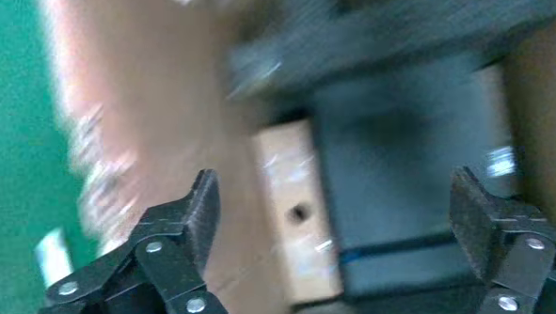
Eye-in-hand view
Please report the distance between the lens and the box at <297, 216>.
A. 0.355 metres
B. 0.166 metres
A
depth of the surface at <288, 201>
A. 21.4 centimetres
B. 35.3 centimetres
B
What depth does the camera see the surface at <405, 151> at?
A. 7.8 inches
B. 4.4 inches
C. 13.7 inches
C
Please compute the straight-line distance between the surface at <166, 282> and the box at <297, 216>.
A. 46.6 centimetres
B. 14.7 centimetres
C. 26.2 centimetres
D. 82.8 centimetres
C
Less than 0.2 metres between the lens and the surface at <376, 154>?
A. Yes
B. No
B
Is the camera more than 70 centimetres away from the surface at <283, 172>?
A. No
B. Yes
A
